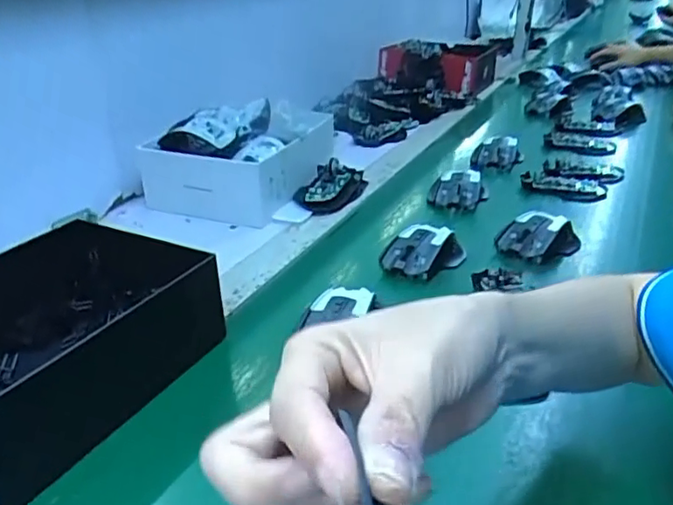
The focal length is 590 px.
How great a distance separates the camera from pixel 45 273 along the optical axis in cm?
56.2

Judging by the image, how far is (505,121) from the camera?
1.27 metres

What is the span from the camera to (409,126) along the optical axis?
1.14 m

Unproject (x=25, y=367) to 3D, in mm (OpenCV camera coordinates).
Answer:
(-269, 99, 514)

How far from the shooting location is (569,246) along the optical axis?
0.69m

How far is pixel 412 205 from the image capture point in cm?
87.5

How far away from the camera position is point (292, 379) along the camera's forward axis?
18.8 centimetres

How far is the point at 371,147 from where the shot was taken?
40.88 inches

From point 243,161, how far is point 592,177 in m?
0.52

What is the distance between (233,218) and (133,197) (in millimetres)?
184

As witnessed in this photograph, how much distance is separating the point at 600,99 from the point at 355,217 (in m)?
0.72

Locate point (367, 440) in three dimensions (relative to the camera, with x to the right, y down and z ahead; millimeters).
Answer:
(8, 51, 159)

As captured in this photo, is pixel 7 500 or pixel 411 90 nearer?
pixel 7 500

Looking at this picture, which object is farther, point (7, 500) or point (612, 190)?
point (612, 190)

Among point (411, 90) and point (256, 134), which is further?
point (411, 90)

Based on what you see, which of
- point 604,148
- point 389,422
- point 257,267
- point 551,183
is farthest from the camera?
point 604,148

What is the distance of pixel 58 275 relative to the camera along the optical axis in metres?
0.57

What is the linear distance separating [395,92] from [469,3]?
32.76 inches

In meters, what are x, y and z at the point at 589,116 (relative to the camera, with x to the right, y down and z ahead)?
(0.486, -0.261, 1.142)

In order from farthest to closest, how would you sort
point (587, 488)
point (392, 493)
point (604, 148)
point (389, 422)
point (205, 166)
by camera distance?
point (604, 148)
point (205, 166)
point (587, 488)
point (389, 422)
point (392, 493)

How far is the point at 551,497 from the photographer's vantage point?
0.41 meters

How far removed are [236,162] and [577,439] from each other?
19.26 inches

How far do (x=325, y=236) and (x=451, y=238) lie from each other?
15.8 centimetres
